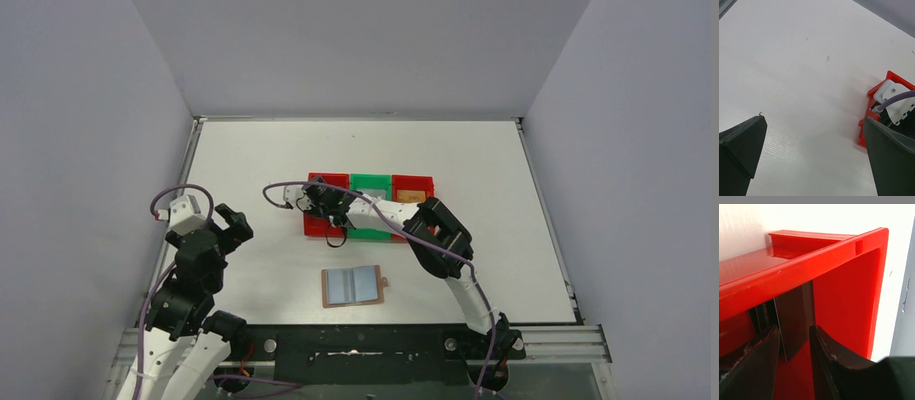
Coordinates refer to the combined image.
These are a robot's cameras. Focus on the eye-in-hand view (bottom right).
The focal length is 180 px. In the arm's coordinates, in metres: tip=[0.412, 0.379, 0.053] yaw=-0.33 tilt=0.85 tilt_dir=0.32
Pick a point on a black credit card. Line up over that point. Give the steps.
Black credit card: at (797, 316)
Spot straight below the gripper: (790, 322)
Gap right in the picture ≈ 0.010 m
Gap up in the picture ≈ 0.002 m
Picture right, in the arm's axes = (cos(yaw), sin(yaw)) = (cos(-0.33), sin(-0.33)) = (0.946, -0.324)
Picture up, in the arm's axes = (-sin(yaw), cos(yaw)) = (0.324, 0.946)
Move = gap right × picture right + gap up × picture up = 0.010 × (0.946, -0.324) + 0.002 × (0.324, 0.946) = (0.010, -0.001) m
New position = tip + move = (0.412, 0.379) + (0.010, -0.001) = (0.422, 0.378) m
Distance to move = √(0.010² + (-0.001)²) = 0.010 m
Lined up before the move (within 0.02 m)? 0.010 < 0.02, so yes
